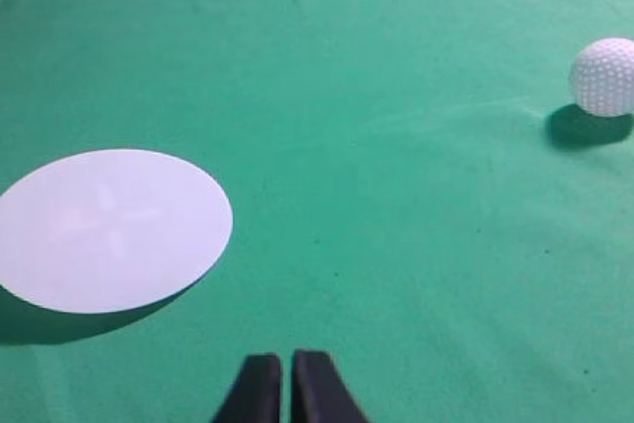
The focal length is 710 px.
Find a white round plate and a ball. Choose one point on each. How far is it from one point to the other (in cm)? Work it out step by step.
White round plate: at (105, 230), depth ≈ 34.7 cm
Ball: at (613, 75), depth ≈ 35.8 cm
Difference across the image ≈ 26.4 cm
Depth difference = 35.8 - 34.7 = 1.1 cm
Straight-line distance = √(difference across the image² + depth difference²) = √(26.4² + 1.1²) = 26.4 cm
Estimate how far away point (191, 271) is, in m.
0.324
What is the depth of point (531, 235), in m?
0.320
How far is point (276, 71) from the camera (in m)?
0.466
